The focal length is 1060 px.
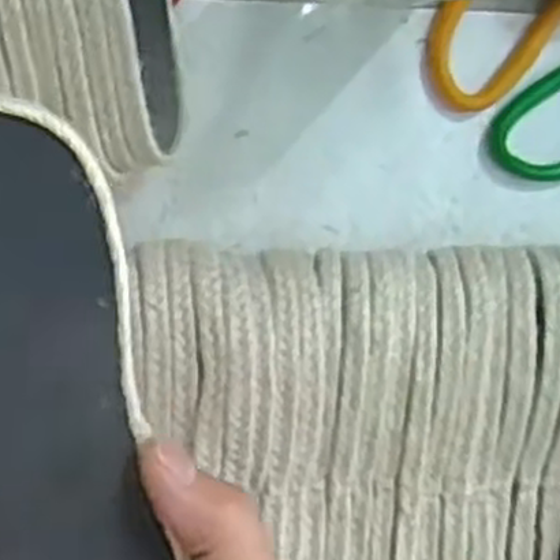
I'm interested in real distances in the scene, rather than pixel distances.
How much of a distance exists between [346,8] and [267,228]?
0.106m

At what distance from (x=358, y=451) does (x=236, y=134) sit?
14.8cm

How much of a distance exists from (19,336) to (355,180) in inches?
9.42

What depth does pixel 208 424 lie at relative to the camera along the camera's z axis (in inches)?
16.78

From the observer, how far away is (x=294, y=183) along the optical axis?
49.0cm

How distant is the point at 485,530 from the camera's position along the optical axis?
18.70 inches

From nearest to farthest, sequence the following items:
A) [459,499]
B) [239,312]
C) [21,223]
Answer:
[21,223], [239,312], [459,499]

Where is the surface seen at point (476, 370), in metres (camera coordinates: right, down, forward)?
(0.078, 0.036, 0.444)

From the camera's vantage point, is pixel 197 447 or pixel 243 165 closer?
pixel 197 447

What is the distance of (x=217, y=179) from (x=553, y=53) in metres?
0.166

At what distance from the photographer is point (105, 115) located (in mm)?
406

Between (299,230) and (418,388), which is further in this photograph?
(299,230)

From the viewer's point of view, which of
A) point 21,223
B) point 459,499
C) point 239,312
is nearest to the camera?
point 21,223

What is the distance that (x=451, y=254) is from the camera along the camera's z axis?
458mm

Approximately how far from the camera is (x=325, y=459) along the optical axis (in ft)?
1.472

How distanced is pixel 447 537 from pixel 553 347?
9.3cm

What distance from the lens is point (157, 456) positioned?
0.978ft

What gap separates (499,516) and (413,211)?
0.137 metres

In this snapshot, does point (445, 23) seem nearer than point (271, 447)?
No

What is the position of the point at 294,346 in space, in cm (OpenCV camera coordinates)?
(0.5, 2.5, 42.5)

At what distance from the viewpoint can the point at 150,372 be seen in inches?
16.51

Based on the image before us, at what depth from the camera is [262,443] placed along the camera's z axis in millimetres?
433

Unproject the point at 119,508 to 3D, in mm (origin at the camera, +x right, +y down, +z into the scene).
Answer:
(-46, 64, 308)
